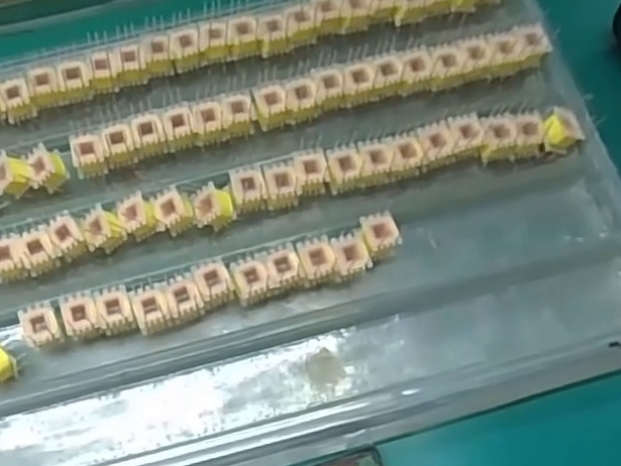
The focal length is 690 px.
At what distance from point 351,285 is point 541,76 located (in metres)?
0.137

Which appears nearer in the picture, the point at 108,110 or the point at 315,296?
the point at 315,296

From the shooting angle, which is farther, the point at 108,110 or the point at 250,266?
the point at 108,110

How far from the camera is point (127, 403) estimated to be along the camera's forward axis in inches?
10.55

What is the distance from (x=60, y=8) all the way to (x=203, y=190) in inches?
5.65

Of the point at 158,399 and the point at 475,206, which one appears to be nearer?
the point at 158,399

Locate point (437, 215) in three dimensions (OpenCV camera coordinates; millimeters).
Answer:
(54, -6, 321)

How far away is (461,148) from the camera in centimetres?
31.7

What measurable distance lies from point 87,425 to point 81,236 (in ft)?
0.259

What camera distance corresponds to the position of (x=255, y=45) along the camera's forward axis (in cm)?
33.3

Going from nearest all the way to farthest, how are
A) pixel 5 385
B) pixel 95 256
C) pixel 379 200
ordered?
pixel 5 385 → pixel 95 256 → pixel 379 200

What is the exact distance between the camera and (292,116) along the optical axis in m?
0.318

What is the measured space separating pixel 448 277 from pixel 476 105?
95mm

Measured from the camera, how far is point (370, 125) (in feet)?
1.128

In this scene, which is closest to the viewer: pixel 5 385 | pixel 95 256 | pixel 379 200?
pixel 5 385

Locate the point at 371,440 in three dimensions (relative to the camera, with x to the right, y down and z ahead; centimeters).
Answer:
(2.5, 8.5, 28.0)

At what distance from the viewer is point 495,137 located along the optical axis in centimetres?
32.0

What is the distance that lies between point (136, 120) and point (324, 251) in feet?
0.332

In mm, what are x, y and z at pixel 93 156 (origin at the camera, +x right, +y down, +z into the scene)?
(-94, -33, 294)

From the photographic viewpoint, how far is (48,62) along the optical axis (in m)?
0.311

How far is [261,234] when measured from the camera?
308 millimetres

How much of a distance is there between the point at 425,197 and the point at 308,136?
6.1 cm

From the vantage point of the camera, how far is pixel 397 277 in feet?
1.003
